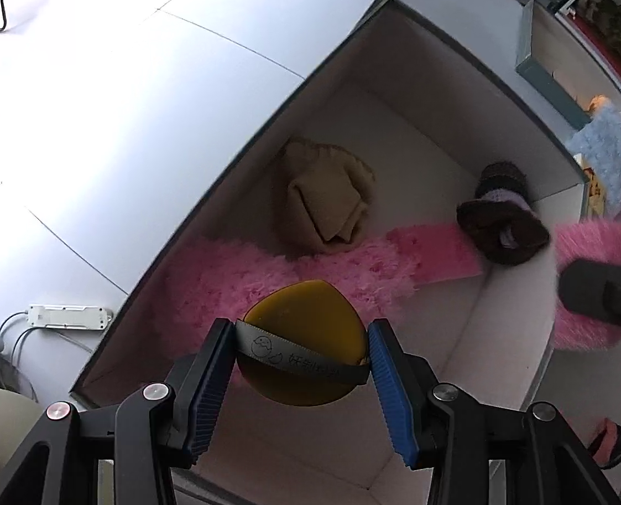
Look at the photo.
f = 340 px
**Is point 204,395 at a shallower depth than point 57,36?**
yes

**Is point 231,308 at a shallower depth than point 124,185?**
yes

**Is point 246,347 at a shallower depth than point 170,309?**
yes

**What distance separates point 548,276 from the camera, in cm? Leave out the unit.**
19.3

